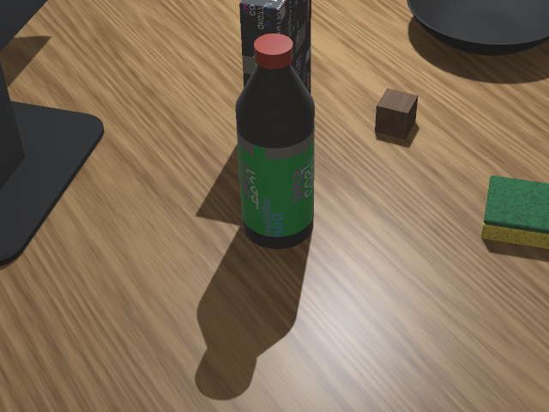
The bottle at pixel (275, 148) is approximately 0.062 metres in width.
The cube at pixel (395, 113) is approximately 0.042 metres in width.
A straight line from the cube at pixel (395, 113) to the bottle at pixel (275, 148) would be 0.213 metres long.
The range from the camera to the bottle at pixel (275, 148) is 0.739 metres.
